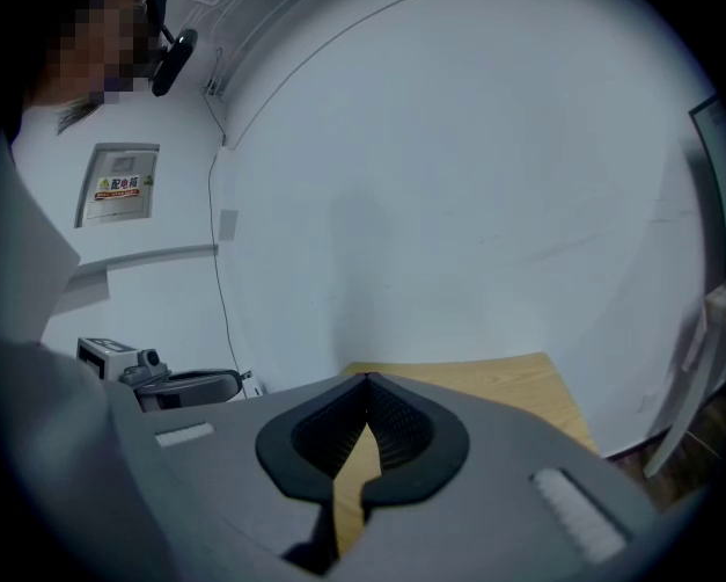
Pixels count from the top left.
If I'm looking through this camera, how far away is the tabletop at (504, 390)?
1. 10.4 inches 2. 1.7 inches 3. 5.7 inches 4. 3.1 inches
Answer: 1. 10.4 inches
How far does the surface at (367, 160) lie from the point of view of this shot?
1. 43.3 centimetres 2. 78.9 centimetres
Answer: 1. 43.3 centimetres
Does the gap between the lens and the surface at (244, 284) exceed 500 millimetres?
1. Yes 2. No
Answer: 1. Yes
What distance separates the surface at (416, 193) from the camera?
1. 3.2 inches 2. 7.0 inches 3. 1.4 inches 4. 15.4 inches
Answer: 4. 15.4 inches
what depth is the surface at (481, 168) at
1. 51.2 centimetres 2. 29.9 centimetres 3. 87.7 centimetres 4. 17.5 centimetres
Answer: 2. 29.9 centimetres
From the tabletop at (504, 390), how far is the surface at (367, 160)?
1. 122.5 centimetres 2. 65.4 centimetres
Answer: 2. 65.4 centimetres
